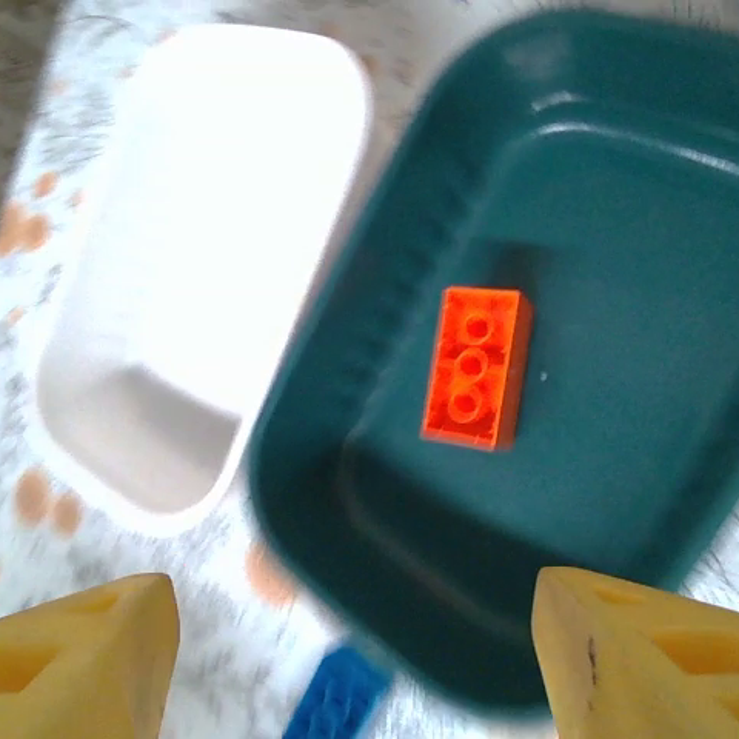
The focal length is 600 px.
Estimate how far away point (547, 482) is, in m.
0.260
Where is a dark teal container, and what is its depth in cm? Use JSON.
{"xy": [652, 202], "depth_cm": 25.3}
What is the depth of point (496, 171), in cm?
28.1
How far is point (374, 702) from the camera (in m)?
0.266
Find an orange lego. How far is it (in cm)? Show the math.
Pixel: (474, 368)
Edge pixels: (465, 445), (490, 289)
Span in the image = sqrt((490 - 465)^2 + (445 - 289)^2) = 158 px
Actual span: about 6.5 cm
Depth = focal length * actual span / span in the image = 600 * 6.5 / 158 = 24.7 cm
